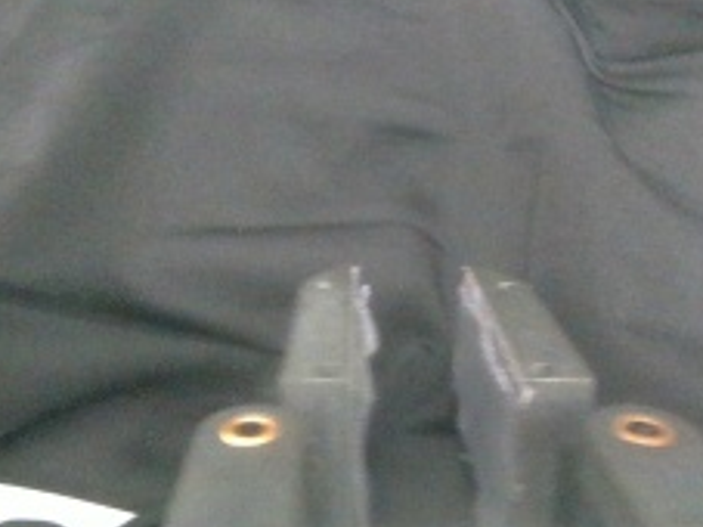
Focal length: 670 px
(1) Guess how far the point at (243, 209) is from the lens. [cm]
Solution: around 13.6 cm
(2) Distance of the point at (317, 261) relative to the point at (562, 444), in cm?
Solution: around 6.6 cm
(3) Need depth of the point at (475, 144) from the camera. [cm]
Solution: around 15.8 cm
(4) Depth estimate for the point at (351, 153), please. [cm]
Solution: around 15.0 cm
